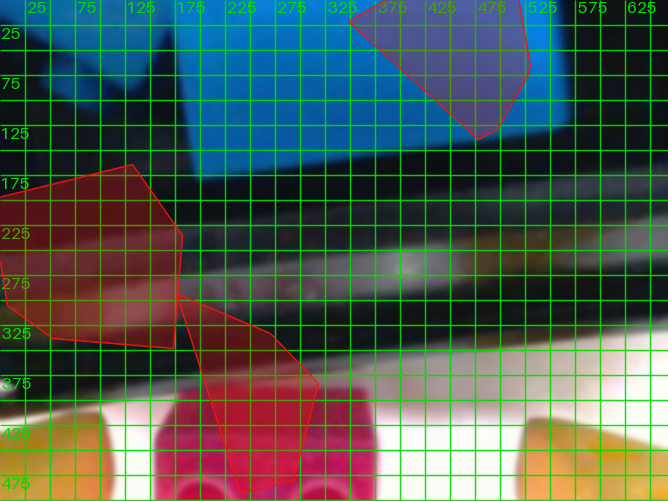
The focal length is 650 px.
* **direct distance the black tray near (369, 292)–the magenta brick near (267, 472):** 3.8 centimeters
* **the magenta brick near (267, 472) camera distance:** 9.0 centimeters
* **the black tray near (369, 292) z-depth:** 6.6 centimeters
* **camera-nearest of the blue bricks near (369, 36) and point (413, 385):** the blue bricks near (369, 36)
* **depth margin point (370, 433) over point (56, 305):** 3.3 centimeters
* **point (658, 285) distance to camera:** 7.2 centimeters
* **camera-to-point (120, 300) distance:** 6.1 centimeters
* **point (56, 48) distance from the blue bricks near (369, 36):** 3.8 centimeters
